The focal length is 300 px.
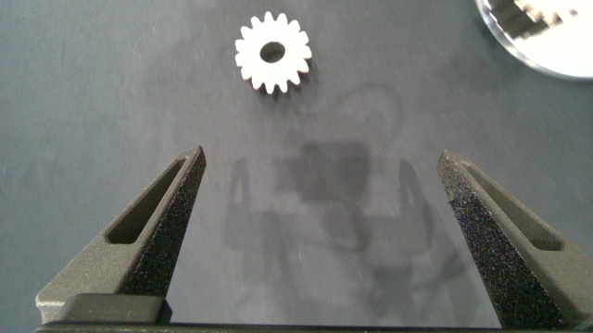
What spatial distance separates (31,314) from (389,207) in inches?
10.21

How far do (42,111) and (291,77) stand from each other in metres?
0.173

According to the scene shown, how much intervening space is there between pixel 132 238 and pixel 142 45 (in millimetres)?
164

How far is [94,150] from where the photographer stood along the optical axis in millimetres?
204

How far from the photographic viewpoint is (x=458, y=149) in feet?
0.637

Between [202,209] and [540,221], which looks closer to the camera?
[540,221]

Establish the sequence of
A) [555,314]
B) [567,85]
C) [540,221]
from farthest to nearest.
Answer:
[567,85] → [540,221] → [555,314]

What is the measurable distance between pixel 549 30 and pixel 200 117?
0.730 ft

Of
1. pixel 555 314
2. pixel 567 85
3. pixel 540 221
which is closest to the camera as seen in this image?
pixel 555 314

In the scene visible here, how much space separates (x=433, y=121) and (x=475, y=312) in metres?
0.130

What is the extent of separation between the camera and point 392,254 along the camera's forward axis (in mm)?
199

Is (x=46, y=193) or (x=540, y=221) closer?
(x=540, y=221)

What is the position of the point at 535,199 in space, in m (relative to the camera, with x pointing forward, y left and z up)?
(0.193, -0.155, -0.022)

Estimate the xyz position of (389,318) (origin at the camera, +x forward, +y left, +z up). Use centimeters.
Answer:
(20.1, -6.3, -10.3)

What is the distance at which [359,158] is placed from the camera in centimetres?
19.7

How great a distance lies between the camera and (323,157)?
0.649 feet

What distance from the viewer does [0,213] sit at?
20.8cm

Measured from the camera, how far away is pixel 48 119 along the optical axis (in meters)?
0.204

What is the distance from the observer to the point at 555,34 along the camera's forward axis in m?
0.179

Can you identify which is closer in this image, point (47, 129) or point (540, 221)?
point (540, 221)

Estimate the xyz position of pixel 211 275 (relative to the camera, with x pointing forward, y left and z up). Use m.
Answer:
(0.205, 0.058, -0.075)

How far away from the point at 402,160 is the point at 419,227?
0.045 meters

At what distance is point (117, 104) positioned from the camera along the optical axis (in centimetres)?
20.2
